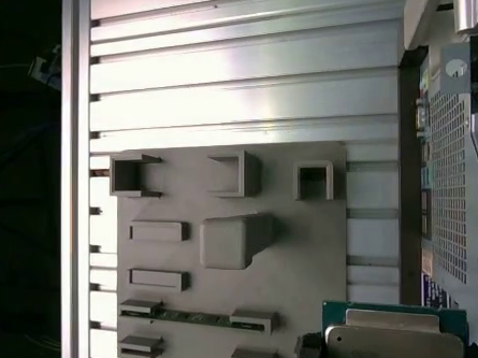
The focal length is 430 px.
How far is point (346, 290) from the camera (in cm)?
32.9
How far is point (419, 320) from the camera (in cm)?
15.7
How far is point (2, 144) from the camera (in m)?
1.44
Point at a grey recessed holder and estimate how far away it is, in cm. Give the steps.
Position in the image: (235, 177)
Edges: (213, 174), (260, 174)
Span in pixels = 260 - 213 = 47 px
Actual span ≈ 4.0 cm
Depth = focal length · actual span / span in pixels = 430 · 4.0 / 47 = 36.6 cm
